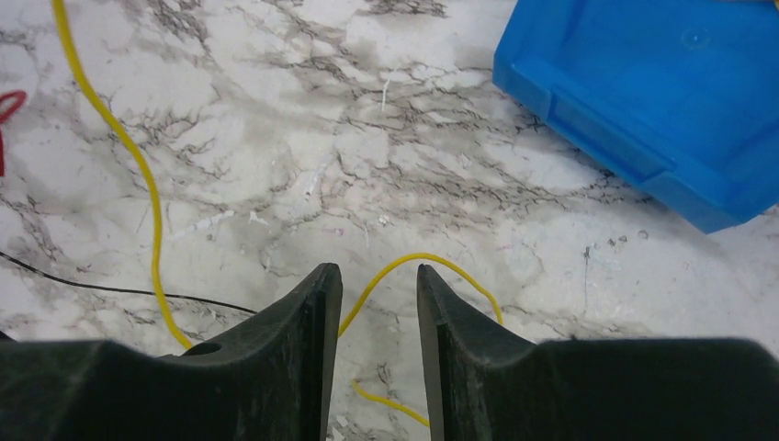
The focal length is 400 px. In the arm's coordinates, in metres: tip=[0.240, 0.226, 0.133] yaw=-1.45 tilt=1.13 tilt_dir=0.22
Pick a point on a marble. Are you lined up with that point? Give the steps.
Marble: at (342, 149)
Spot straight below the gripper: (421, 295)
Offset right in the image: about -0.056 m
Offset up in the image: about 0.108 m
Image right, in the arm's axes = (cos(yaw), sin(yaw)) = (cos(-1.45), sin(-1.45)) = (0.121, -0.993)
Image up, in the arm's axes = (-sin(yaw), cos(yaw)) = (0.993, 0.121)
Move = offset right * image right + offset up * image up = -0.056 * (0.121, -0.993) + 0.108 * (0.993, 0.121) = (0.100, 0.069) m
New position = tip + move = (0.240, 0.226) + (0.100, 0.069) = (0.340, 0.295) m
Distance to move = sqrt(0.100^2 + 0.069^2) = 0.121 m
Lined up (within 0.02 m)? 0.121 >= 0.02, so no
